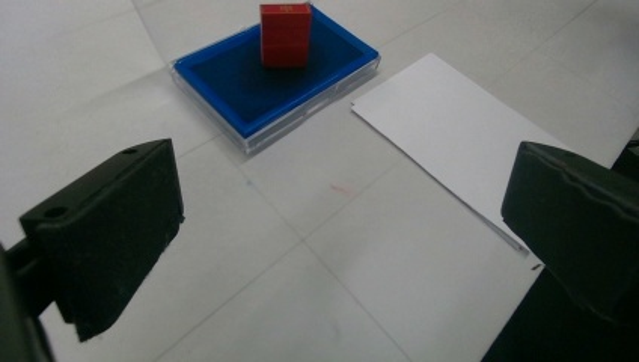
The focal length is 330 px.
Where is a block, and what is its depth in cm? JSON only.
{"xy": [285, 35], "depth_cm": 21.8}
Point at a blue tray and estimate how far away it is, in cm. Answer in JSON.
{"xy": [249, 91], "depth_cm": 22.4}
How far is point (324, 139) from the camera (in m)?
0.228
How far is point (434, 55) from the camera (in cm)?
29.1
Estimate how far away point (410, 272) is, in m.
0.186
